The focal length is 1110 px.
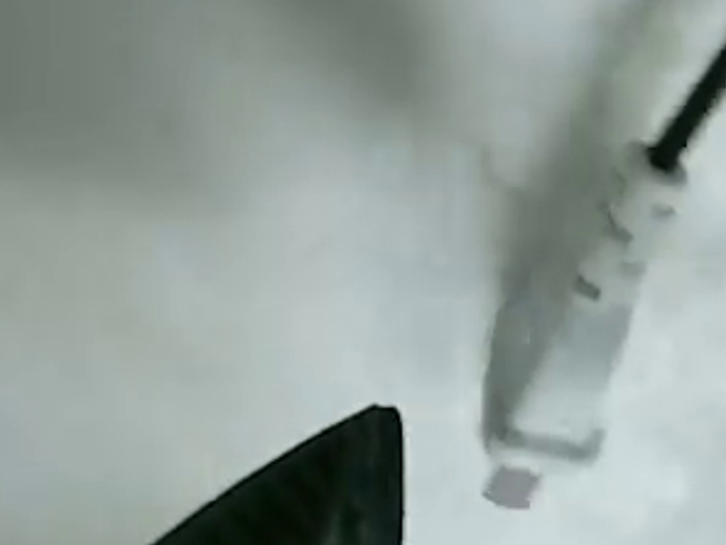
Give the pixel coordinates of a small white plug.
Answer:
(562, 347)

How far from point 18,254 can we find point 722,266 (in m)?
0.10

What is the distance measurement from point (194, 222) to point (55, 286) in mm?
27

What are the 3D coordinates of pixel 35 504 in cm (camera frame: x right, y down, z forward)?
(-5.8, 4.1, 20.2)

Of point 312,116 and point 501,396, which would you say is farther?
point 501,396

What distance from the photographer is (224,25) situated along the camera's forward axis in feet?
0.45

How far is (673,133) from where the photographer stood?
13.0cm

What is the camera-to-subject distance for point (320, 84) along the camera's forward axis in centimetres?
13.8

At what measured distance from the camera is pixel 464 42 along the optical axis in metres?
0.13

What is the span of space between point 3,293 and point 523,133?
8.3cm

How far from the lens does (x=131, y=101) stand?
14.5 centimetres

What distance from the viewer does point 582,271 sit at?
0.14m

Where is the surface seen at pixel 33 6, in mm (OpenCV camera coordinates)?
(-40, -32, 139)

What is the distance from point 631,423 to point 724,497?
0.070 ft

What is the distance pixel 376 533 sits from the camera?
4.87 inches

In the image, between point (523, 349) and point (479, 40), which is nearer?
point (479, 40)

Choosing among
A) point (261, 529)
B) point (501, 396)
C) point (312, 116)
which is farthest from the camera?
point (501, 396)

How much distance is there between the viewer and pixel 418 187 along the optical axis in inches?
5.70
